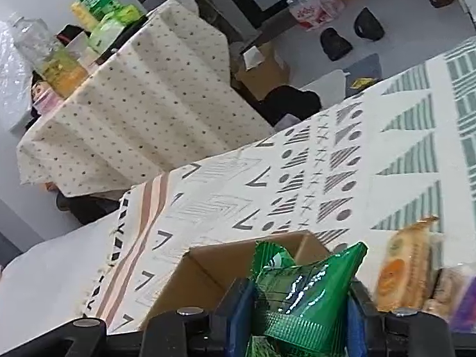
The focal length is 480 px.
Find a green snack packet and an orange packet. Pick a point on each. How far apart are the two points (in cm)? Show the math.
Green snack packet: at (301, 310), depth: about 12.3 cm
Orange packet: at (404, 265), depth: about 35.7 cm
Offset across the image: about 8.7 cm
Depth offset = 35.7 - 12.3 = 23.4 cm
Straight-line distance = sqrt(offset across the image^2 + depth offset^2) = sqrt(8.7^2 + 23.4^2) = 25.0 cm
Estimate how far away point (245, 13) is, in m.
3.454
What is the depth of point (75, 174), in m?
0.987
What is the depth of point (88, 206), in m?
1.517
